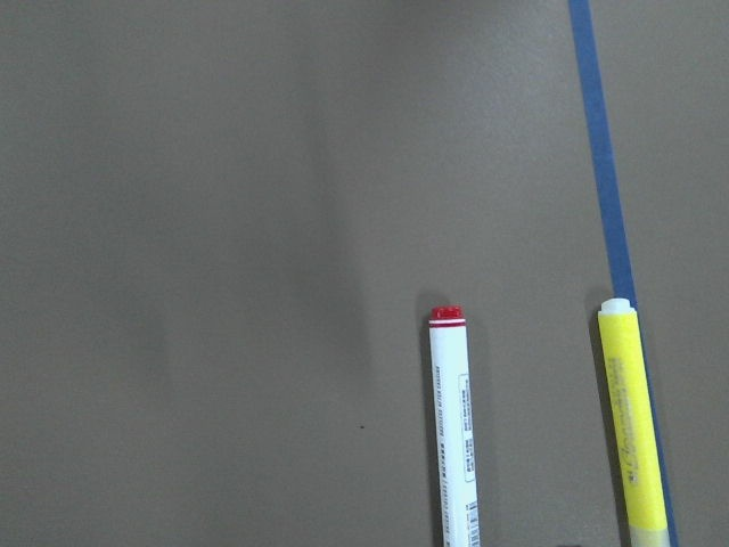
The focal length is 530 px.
- Estimate the camera's range to pixel 605,27. Roughly is fine.
- Approx. 246 mm.
- distance from pixel 605,27 to pixel 676,451? Roughly is fine.
- Approx. 197 mm.
- What is the Euclidean distance between pixel 548,353 and pixel 720,139? Roughly is fine.
- Approx. 129 mm.
- Could you estimate how far pixel 548,353 is from the camera? Roughly is fine.
- Approx. 237 mm.
- Is pixel 213,27 out past 100 mm from the camera? Answer yes or no.
- Yes.
- Give me the direct distance from pixel 706,217 to pixel 213,27. Roughly is fine.
- Approx. 242 mm.
- Give the depth of pixel 720,139 relative to the camera. Roughly is fine.
- Approx. 245 mm.
- how far away is pixel 706,217 from the camera in this shot
Roughly is fine.
- Approx. 243 mm.
